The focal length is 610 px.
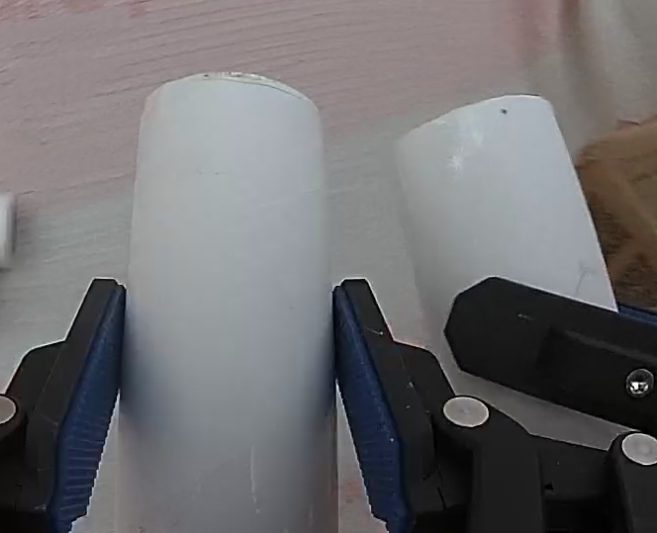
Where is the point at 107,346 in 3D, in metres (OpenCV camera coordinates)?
(-0.039, 0.015, 0.104)

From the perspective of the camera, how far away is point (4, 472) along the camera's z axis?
72mm

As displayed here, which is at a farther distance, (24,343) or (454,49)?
(454,49)

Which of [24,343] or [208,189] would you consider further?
[24,343]

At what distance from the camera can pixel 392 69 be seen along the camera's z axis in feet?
1.666

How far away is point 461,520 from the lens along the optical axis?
77 mm

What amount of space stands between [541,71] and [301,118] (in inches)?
20.18

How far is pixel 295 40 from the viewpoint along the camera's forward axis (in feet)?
1.464

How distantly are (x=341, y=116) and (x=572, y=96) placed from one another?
0.780ft

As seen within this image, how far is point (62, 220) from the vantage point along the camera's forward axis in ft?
1.233

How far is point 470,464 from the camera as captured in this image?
0.080 meters

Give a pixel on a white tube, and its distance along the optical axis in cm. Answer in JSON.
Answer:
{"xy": [229, 344], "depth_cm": 10.7}

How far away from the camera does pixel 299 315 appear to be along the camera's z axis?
114 millimetres

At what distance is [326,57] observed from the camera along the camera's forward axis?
18.39 inches

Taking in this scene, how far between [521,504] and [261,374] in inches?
2.09

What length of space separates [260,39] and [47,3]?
162 mm

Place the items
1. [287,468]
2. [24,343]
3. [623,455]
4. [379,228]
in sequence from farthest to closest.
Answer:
[379,228] > [24,343] > [287,468] > [623,455]

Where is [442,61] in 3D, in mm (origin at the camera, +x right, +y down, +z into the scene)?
(109, -184, 534)
